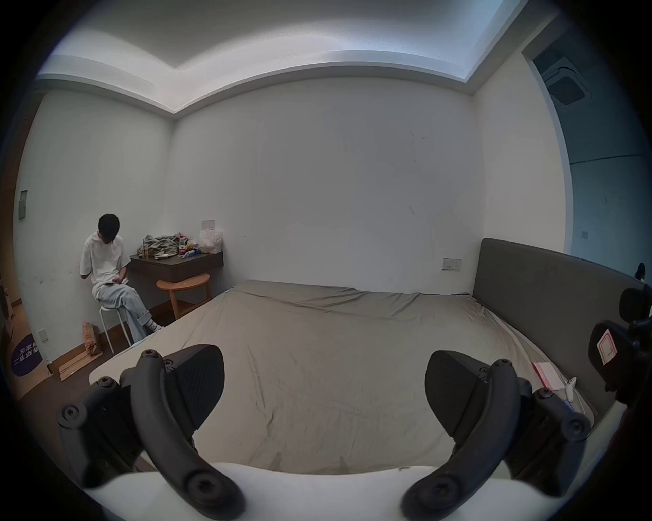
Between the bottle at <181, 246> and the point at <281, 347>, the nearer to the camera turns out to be the point at <281, 347>.
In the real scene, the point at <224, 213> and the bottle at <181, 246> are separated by 50 centimeters, point to point.
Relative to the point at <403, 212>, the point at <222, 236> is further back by 27 centimeters.
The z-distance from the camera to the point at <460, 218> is 127 centimeters.
